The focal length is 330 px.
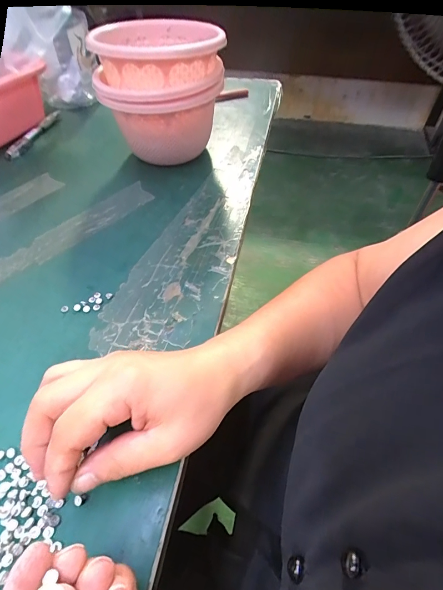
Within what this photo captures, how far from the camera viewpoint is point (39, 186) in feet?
1.356

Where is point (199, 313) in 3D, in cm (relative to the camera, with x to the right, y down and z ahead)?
(-1.9, 1.6, 28.8)

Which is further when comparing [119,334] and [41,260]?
[41,260]

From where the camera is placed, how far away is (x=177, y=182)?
1.357 feet

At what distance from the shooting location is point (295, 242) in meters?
1.372

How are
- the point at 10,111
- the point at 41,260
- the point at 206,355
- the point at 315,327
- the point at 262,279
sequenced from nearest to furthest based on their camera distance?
1. the point at 206,355
2. the point at 315,327
3. the point at 41,260
4. the point at 10,111
5. the point at 262,279

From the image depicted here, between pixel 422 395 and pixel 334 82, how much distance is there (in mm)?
1979

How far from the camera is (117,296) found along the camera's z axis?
303mm

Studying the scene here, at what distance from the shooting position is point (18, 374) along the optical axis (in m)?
0.257

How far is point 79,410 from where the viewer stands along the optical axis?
16.8 centimetres

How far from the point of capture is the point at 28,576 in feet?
0.449

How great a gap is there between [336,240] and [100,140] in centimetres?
117.5

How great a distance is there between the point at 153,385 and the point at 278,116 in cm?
189.8

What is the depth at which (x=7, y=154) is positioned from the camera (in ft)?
1.469

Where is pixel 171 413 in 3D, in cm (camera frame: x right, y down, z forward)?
(-2.6, 6.3, 17.6)

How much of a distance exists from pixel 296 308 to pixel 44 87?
0.571m

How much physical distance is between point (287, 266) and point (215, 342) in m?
1.118

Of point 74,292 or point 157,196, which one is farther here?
point 157,196

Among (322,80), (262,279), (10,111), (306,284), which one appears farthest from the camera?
(322,80)

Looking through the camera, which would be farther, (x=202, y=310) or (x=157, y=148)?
(x=157, y=148)

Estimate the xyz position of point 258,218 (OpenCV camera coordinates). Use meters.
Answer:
(0.159, -0.324, 1.419)

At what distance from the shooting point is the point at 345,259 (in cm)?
32.6

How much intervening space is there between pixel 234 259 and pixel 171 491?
0.205 metres
